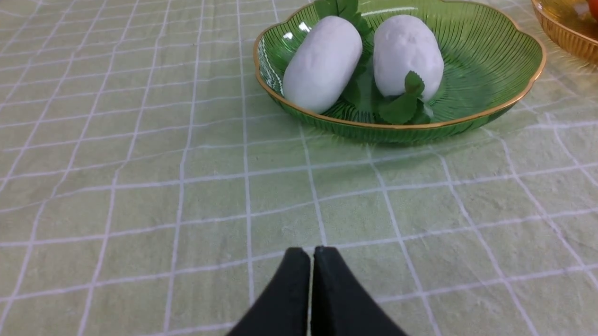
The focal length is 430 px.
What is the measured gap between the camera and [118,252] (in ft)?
0.910

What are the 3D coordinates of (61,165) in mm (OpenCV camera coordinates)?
(-192, -2, 349)

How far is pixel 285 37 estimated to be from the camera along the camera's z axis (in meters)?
0.424

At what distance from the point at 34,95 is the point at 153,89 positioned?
0.122 m

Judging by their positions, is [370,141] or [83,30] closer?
[370,141]

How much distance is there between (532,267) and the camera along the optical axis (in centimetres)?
24.8

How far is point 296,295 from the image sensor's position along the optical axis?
88 millimetres

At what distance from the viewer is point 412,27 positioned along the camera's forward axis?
37.3 centimetres

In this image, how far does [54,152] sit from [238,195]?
0.573 feet

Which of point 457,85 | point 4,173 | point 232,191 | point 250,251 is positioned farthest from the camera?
point 457,85

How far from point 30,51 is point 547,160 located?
1.816ft

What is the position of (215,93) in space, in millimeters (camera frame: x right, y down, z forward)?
(-81, -72, 415)

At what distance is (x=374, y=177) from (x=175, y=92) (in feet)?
0.734

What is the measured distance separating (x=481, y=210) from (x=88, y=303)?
251 millimetres

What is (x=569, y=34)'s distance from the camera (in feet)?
1.269

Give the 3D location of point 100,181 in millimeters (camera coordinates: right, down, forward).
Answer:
(-152, 10, 328)

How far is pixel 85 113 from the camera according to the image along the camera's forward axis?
0.404 meters

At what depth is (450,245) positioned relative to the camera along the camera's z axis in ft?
0.862

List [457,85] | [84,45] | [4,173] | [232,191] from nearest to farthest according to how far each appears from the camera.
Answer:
[232,191] < [4,173] < [457,85] < [84,45]

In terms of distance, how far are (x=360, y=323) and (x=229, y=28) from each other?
19.51 inches

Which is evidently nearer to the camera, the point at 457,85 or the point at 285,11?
the point at 457,85

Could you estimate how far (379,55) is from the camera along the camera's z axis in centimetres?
37.0

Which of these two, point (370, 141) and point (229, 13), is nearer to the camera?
point (370, 141)
